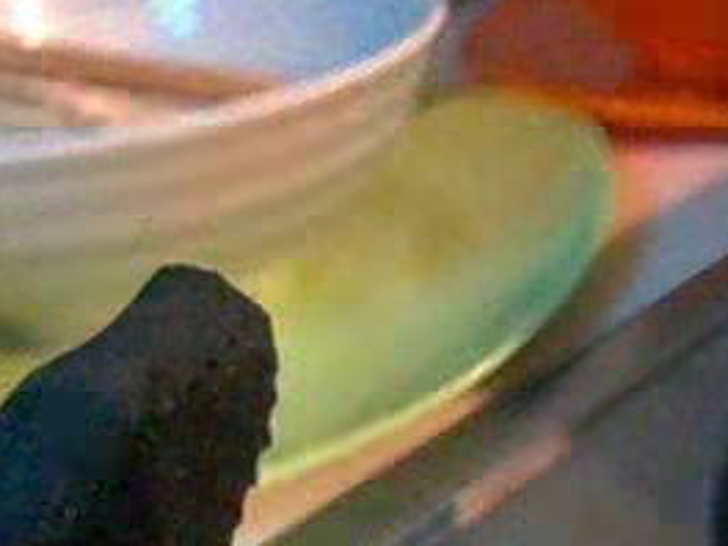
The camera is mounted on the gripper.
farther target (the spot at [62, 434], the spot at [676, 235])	spot at [676, 235]
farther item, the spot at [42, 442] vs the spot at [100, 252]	spot at [100, 252]
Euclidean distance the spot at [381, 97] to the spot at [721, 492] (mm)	103
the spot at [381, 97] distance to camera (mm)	226
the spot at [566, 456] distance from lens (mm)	213
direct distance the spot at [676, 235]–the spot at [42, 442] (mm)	241
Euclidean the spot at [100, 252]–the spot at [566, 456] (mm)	96
